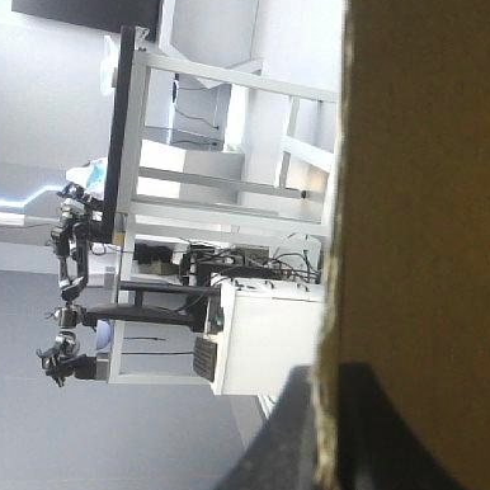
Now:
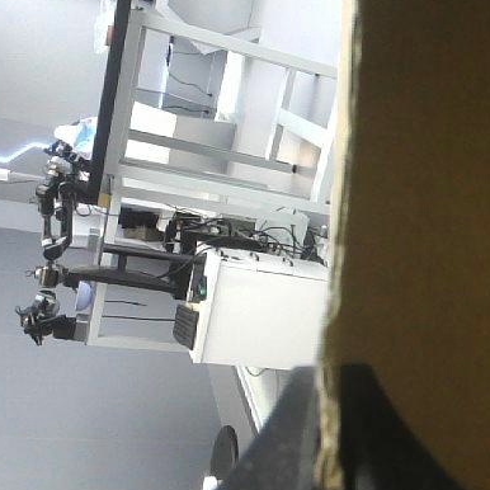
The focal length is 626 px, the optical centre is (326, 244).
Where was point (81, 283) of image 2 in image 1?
[100, 322]
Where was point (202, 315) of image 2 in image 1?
[220, 346]
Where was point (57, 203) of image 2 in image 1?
[73, 244]
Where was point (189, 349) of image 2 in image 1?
[210, 381]
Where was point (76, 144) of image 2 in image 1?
[88, 185]
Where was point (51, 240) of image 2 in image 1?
[68, 281]
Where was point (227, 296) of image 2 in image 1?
[245, 326]
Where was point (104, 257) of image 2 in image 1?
[121, 294]
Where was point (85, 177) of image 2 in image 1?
[99, 216]
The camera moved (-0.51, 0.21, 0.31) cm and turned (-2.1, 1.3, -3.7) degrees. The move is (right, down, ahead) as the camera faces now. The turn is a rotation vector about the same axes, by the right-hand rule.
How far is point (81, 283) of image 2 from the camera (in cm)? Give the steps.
Same point in image 1: (100, 322)
Lens distortion: small
Without the rotation = (100, 322) rotated by (2.1, -1.3, 3.7) degrees = (81, 284)
Shift in y = 284 - 283 = 1 px, too small to triangulate
Depth by eye ≈ 286.8 cm
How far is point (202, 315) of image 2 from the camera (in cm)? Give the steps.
Same point in image 1: (220, 346)
Lens distortion: small
Without the rotation = (220, 346) rotated by (2.1, -1.3, 3.7) degrees = (200, 315)
Shift in x = 200 - 202 = -2 px, too small to triangulate
Depth by eye ≈ 247.8 cm
